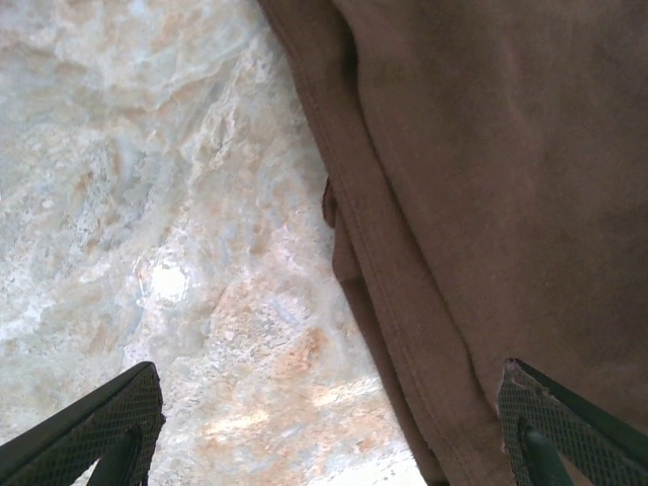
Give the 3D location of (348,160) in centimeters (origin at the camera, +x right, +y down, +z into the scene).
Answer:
(1.2, -4.1, 19.1)

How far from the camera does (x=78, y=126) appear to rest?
0.694 feet

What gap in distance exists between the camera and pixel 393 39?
7.57 inches

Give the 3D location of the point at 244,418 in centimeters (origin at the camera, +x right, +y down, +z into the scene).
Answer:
(-4.2, 9.2, 21.1)

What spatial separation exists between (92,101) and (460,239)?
0.677 ft

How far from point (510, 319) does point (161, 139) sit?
0.205 metres

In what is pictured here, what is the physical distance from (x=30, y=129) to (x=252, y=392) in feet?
0.605

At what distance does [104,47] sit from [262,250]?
14.1 centimetres

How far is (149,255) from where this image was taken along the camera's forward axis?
211 millimetres

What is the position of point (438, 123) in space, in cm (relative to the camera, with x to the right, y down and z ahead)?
(5.7, -6.0, 19.3)

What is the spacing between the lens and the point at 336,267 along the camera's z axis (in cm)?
20.7

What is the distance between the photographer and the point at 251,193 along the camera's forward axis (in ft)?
0.708

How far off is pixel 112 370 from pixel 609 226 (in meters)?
0.272

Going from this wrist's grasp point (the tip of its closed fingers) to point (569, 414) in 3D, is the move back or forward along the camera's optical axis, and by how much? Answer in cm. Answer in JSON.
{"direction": "back", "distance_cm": 2.8}

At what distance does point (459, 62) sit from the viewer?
19.5 centimetres

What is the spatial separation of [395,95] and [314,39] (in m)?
0.051

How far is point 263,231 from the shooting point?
215 mm

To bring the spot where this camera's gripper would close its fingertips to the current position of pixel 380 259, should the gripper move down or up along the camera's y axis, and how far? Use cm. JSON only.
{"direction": "up", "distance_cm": 2.7}

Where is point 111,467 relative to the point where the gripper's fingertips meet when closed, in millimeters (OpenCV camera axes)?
(-45, 12, -15)

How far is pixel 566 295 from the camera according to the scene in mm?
202

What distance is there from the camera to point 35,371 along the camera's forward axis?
8.09 inches

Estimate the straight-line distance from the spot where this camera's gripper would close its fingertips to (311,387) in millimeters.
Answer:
126
